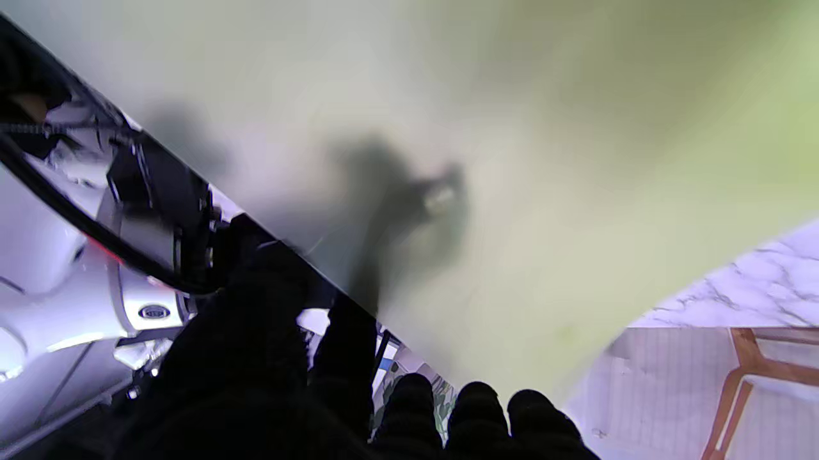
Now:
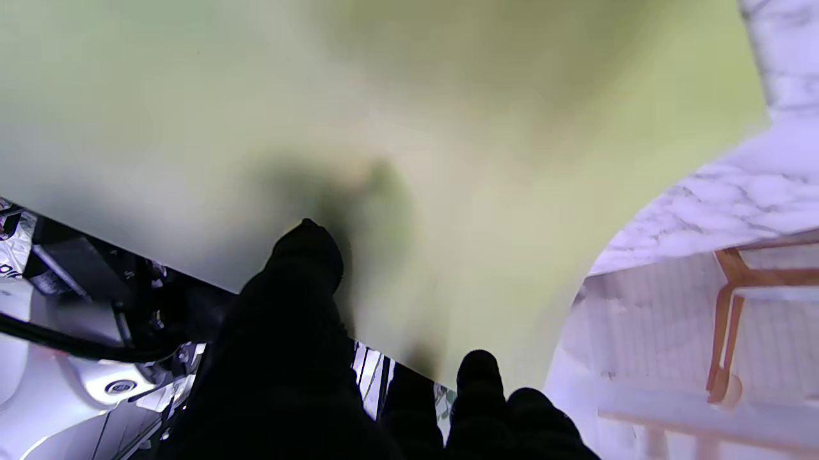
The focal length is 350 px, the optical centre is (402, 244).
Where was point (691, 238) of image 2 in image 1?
[719, 310]
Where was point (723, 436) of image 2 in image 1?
out of view
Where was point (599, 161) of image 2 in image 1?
[666, 206]
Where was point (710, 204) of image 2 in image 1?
[748, 279]
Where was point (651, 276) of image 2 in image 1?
[662, 344]
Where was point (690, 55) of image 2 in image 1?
[779, 124]
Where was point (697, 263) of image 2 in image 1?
[711, 340]
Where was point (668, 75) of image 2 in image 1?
[753, 138]
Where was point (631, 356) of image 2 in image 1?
[626, 419]
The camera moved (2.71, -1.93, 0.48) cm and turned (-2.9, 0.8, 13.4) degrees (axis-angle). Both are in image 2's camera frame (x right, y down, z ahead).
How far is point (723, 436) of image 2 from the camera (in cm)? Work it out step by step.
Match in image 1: out of view, so can't triangulate
Estimated depth ≈ 40.9 cm
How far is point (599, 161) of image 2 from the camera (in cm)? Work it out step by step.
Match in image 1: (666, 206)
Lens distortion: small
Corrected for the turn = (666, 206) rotated by (2.9, -0.8, -13.4) degrees = (643, 129)
Disparity in x = 643 − 599 = 44 px
Pixels from centre = 643 − 402 = 241 px
Depth = (focal length × move right − pixels from centre × move ahead) / disparity = (350 × 2.71 − 241 × 0.48) / 44 = (948.5 − 115.68) / 44 = 832.82 / 44 = 18.9 cm
